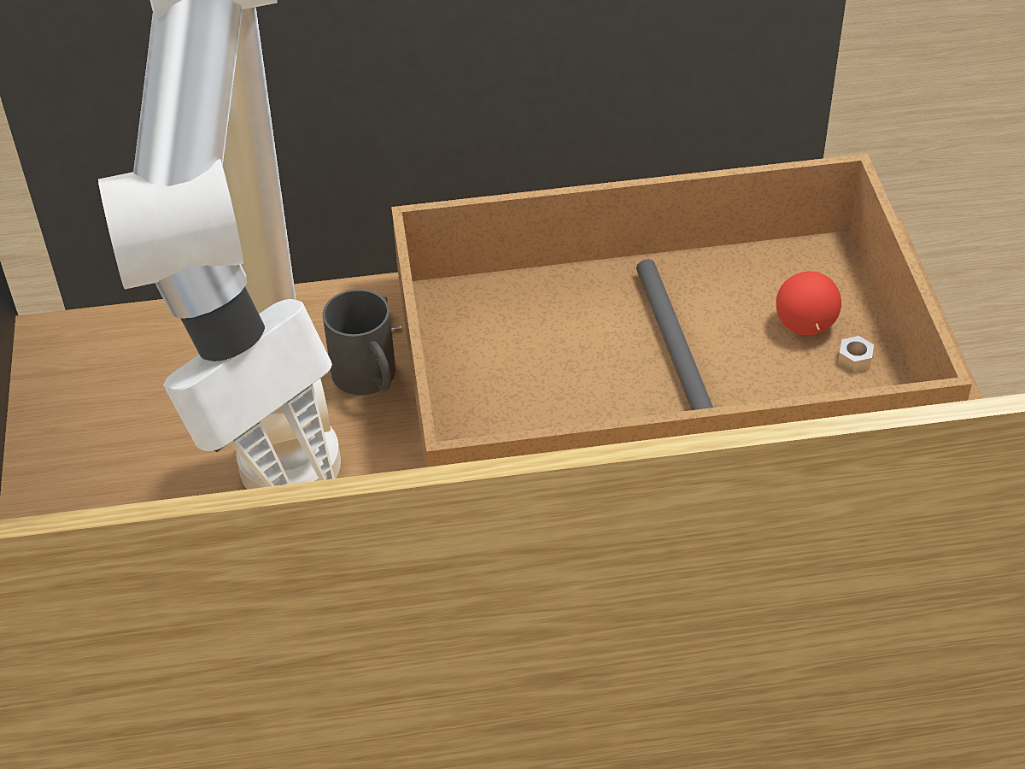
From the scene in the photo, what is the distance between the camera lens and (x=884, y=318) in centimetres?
206.9

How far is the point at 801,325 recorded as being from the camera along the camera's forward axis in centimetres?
201.3

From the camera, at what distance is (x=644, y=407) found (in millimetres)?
1978

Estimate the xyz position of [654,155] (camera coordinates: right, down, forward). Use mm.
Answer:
(214, -343, 2519)

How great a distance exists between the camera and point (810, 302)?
1.997 meters

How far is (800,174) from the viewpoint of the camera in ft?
6.882

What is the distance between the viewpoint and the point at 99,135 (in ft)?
7.705

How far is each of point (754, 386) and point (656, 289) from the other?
0.598 feet

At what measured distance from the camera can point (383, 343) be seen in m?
1.967

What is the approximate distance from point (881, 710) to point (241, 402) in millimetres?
777

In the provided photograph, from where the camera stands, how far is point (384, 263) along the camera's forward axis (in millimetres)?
2599

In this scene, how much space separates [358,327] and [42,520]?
718mm

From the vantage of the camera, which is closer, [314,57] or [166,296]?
[166,296]

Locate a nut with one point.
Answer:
(856, 348)

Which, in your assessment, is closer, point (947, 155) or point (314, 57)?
point (314, 57)

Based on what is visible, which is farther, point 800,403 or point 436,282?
point 436,282

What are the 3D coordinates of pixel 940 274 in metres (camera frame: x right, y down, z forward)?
(0.793, -0.204, 3.112)

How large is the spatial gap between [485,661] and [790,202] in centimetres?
83.0
